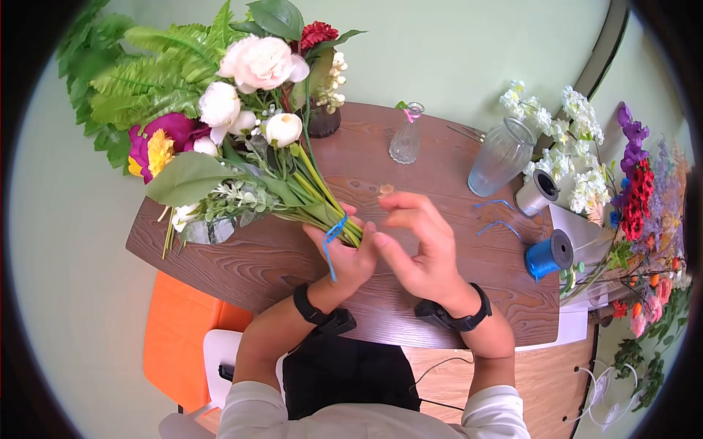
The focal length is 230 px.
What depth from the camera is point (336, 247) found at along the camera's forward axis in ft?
0.889

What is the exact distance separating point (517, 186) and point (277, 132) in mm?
600

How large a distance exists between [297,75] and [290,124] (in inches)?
1.40

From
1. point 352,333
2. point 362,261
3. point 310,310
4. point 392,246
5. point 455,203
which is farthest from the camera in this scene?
point 455,203

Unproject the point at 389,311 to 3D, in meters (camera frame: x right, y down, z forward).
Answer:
(0.057, 0.156, 0.367)

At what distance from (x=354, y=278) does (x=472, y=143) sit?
50.6 cm

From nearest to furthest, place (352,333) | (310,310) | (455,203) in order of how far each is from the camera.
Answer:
(310,310) < (352,333) < (455,203)

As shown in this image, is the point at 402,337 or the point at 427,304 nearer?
the point at 427,304

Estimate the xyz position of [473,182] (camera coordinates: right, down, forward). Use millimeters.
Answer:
(265, -90, 456)

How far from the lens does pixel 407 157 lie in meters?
0.485

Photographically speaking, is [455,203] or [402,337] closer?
[402,337]

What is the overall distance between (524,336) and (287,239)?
1.749 ft

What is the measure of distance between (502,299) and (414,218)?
347mm

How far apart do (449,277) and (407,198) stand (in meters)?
0.089

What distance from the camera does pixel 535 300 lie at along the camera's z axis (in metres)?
0.364

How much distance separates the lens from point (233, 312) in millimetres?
694

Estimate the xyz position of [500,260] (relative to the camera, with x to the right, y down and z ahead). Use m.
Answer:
(0.309, 0.082, 0.407)

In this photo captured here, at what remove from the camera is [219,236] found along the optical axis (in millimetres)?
206

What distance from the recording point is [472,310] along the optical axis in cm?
23.8

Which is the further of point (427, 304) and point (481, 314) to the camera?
point (427, 304)

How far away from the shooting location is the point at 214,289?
0.366 metres

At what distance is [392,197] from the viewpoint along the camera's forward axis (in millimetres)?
219

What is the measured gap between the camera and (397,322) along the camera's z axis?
35.9 cm
